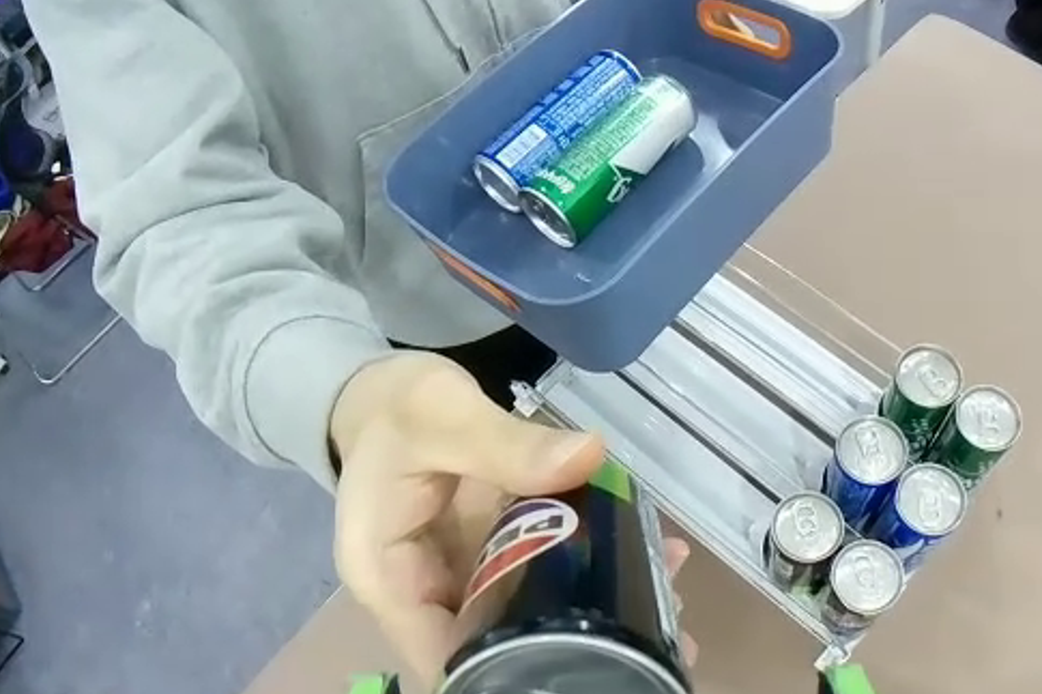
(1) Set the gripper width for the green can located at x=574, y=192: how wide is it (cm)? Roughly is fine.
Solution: approx. 5cm
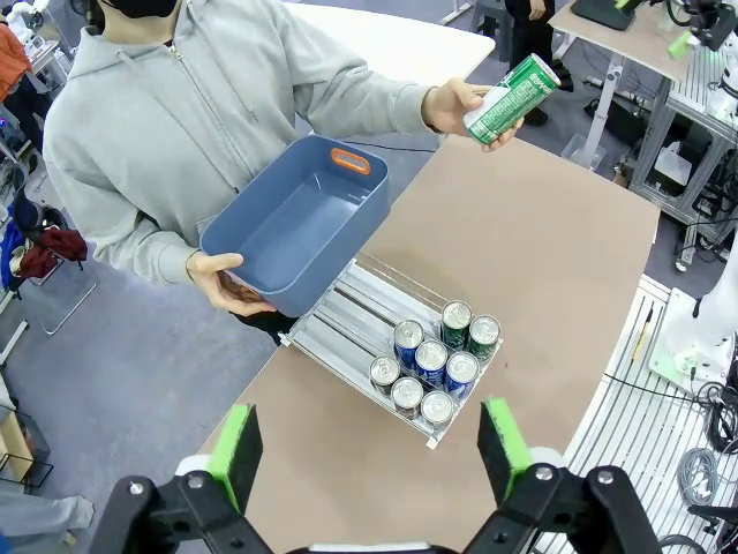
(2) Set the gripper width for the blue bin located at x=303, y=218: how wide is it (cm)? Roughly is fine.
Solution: approx. 29cm
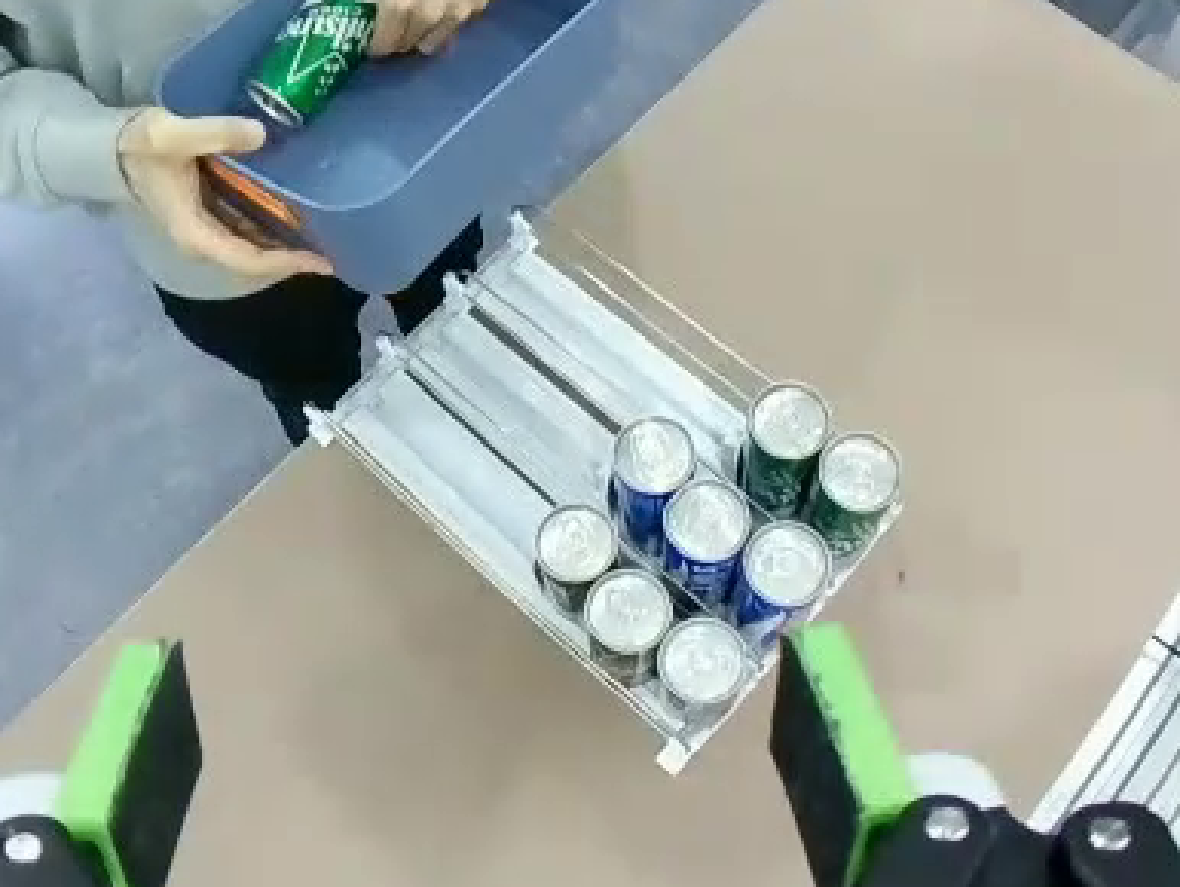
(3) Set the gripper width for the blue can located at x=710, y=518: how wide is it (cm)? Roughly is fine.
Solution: approx. 5cm
